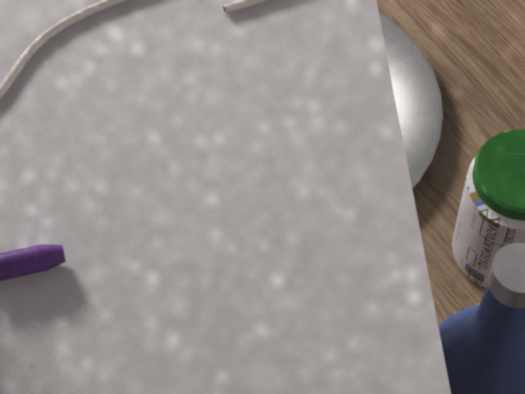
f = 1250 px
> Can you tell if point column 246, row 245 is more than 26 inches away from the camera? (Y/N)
N
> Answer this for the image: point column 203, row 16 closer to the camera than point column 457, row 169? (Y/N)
Y
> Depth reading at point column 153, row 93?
19.1 inches
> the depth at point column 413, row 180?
40.3 inches
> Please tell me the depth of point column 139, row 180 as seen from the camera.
18.2 inches
